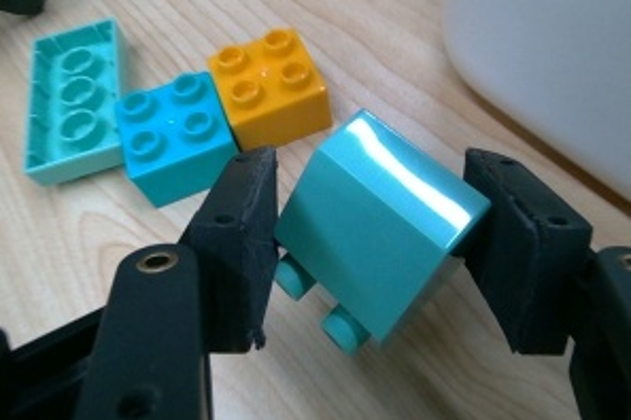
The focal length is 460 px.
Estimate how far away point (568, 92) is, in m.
0.11
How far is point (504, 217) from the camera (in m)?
0.08
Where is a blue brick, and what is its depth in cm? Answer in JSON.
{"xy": [179, 143], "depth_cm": 13.5}
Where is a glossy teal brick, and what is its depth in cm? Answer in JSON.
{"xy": [79, 73], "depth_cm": 16.6}
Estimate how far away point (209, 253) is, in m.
0.07
